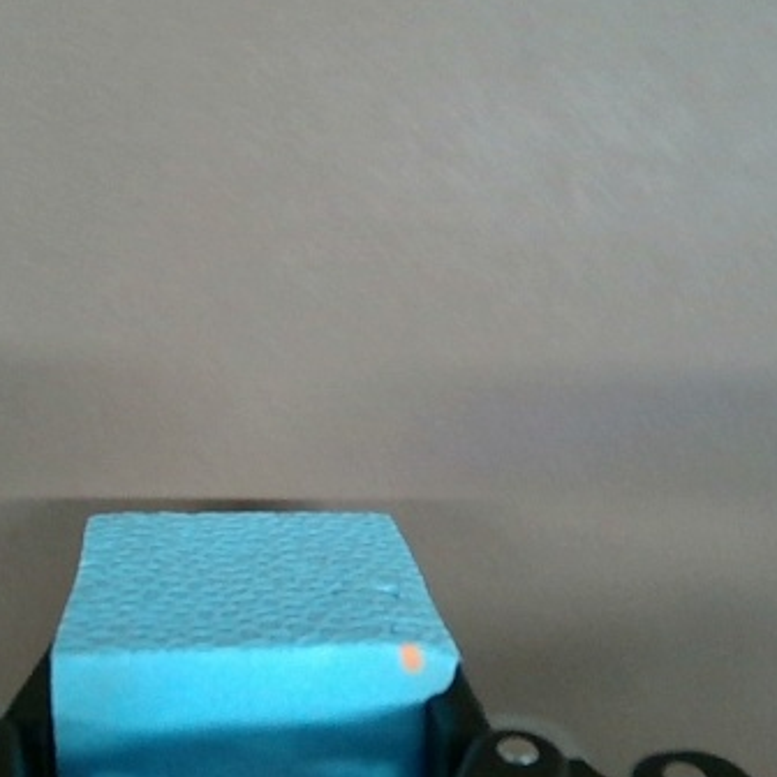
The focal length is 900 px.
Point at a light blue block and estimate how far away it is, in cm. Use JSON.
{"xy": [250, 660], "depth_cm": 12.4}
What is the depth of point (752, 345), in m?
0.228
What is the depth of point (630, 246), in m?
0.221
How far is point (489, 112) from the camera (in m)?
0.214
